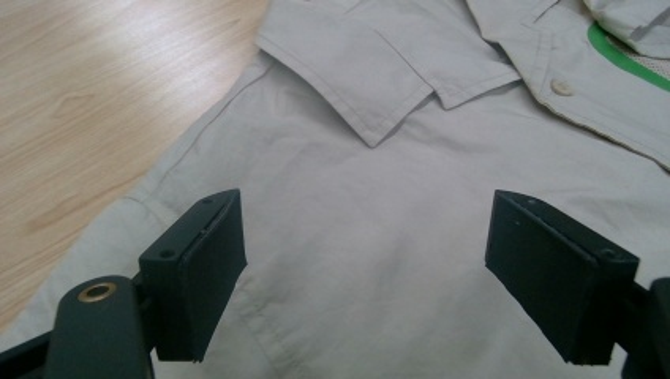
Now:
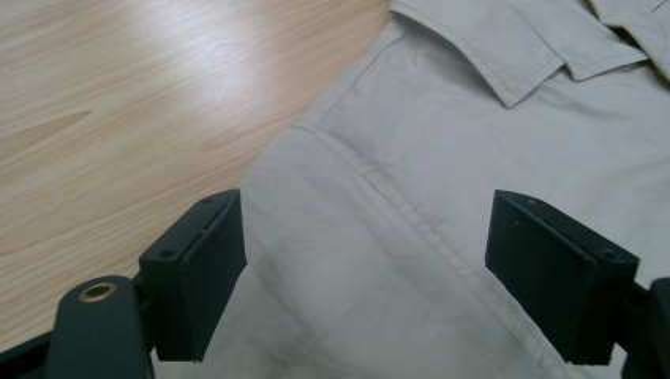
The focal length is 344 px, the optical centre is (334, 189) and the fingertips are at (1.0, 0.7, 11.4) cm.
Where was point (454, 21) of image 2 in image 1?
[311, 55]
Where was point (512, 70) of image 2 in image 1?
[373, 105]
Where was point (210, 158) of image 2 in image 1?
[34, 241]
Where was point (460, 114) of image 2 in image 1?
[316, 161]
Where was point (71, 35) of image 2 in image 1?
out of view
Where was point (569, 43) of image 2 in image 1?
[440, 67]
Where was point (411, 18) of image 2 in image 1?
[270, 54]
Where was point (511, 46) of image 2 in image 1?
[373, 78]
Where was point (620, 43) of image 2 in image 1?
[495, 62]
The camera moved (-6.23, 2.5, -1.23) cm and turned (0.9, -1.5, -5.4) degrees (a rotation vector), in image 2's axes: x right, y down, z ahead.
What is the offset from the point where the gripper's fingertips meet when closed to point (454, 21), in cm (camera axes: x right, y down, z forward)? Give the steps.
Same point in image 1: (311, 55)
Lens distortion: small
Corrected for the turn = (311, 55) rotated by (-0.9, 1.5, 5.4) degrees = (332, 60)
Disparity in x = 332 - 454 = -122 px
Pixels from centre = 332 - 334 = -2 px
Depth = (focal length × move right - pixels from centre × move ahead) / disparity = (344 × (-6.23) - (-2) × (-1.23)) / (-122) = (-2143.12 - 2.46) / (-122) = -2145.58 / (-122) = 17.6 cm
Right of the camera ≈ 6.1 cm
Down from the camera ≈ -8.7 cm
Offset = (right, down, depth) - fingertips = (6.1, -8.7, 17.6) - (1.0, 0.7, 11.4) = (5.1, -9.4, 6.2) cm
Is that point where the fingertips would close? no
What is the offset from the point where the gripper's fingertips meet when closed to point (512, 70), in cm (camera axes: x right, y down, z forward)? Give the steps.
Same point in image 1: (373, 105)
Lens distortion: small
Corrected for the turn = (373, 105) rotated by (-0.9, 1.5, 5.4) degrees = (389, 115)
Disparity in x = 389 - 512 = -123 px
Pixels from centre = 389 - 334 = 55 px
Depth = (focal length × move right - pixels from centre × move ahead) / disparity = (344 × (-6.23) - 55 × (-1.23)) / (-123) = (-2143.12 - (-67.65)) / (-123) = -2075.47 / (-123) = 16.9 cm
Right of the camera = (x - centre x) × depth / focal length = (512 - 334) × 16.9 / 344 = 8.7 cm
Down from the camera = (y - centre y) × depth / focal length = (70 - 189) × 16.9 / 344 = -5.8 cm
Offset = (right, down, depth) - fingertips = (8.7, -5.8, 16.9) - (1.0, 0.7, 11.4) = (7.7, -6.5, 5.5) cm
Is that point where the fingertips would close? no
